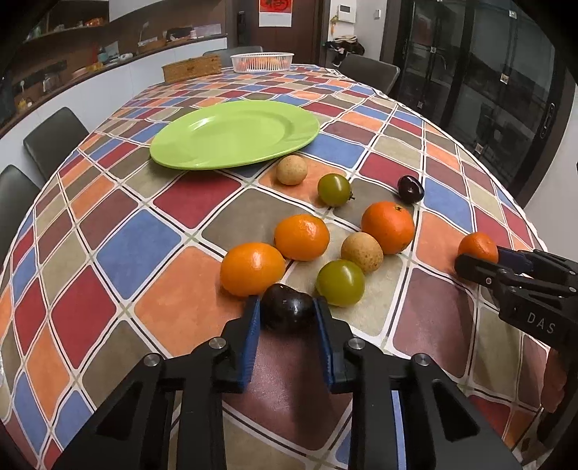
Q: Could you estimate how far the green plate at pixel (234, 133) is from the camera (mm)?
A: 258 mm
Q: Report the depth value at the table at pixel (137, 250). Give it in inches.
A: 5.9 in
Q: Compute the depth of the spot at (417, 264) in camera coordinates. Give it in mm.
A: 149 mm
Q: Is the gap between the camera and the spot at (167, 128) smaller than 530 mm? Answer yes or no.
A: Yes
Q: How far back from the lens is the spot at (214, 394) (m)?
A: 0.055 m
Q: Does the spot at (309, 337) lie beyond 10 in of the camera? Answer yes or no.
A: No
